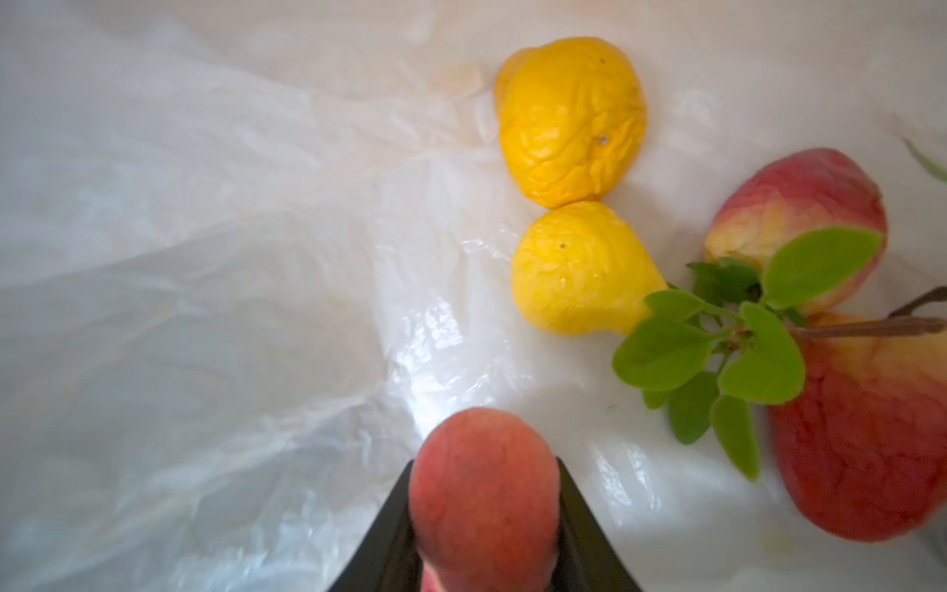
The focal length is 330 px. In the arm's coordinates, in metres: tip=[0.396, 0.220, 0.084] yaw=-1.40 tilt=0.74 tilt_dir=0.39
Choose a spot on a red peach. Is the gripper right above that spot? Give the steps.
Red peach: at (481, 502)
Where the gripper would land: (480, 476)
Gap right in the image ≈ 0.006 m
Gap up in the image ≈ 0.003 m
Image right, in the arm's axes = (cos(yaw), sin(yaw)) = (cos(-1.40), sin(-1.40)) = (0.170, -0.985)
Image up, in the arm's axes = (-sin(yaw), cos(yaw)) = (0.985, 0.170)
Move = gap right × image right + gap up × image up = 0.006 × (0.170, -0.985) + 0.003 × (0.985, 0.170) = (0.004, -0.005) m
Target = tip + move = (0.396, 0.220) + (0.004, -0.005) = (0.400, 0.215) m
Distance to move = √(0.004² + (-0.005)²) = 0.006 m
Lined up (within 0.02 m)? 0.006 < 0.02, so yes
